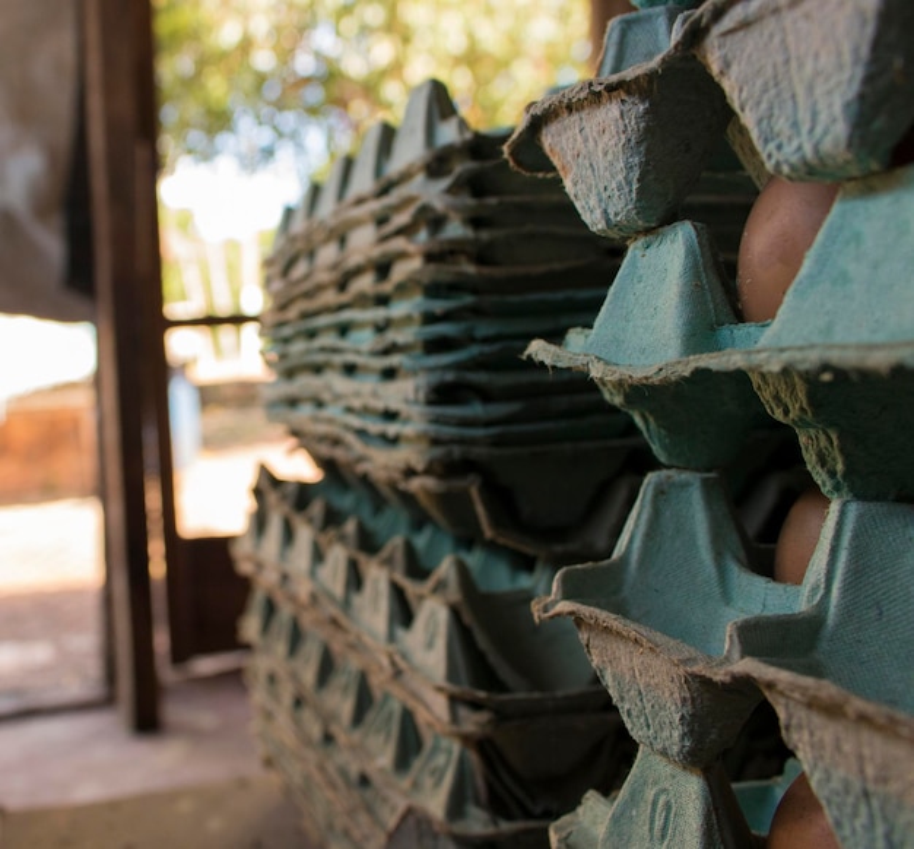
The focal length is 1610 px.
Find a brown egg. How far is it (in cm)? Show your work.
Pixel: (778, 241)
Edges: (745, 319), (805, 183)
Span in the image = sqrt((805 - 745)^2 + (319 - 183)^2) = 149 px
Actual span: about 4.1 cm
Depth = focal length * actual span / span in the image = 1610 * 4.1 / 149 = 44.3 cm
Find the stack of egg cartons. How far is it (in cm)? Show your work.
Pixel: (440, 497)
Edges: (422, 842), (446, 94)
Span in the image = sqrt((446 - 422)^2 + (842 - 94)^2) = 748 px
Actual span: about 29.0 cm
Depth = focal length * actual span / span in the image = 1610 * 29.0 / 748 = 62.4 cm
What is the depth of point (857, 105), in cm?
39.4
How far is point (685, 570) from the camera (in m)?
0.484
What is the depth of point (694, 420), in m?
0.475
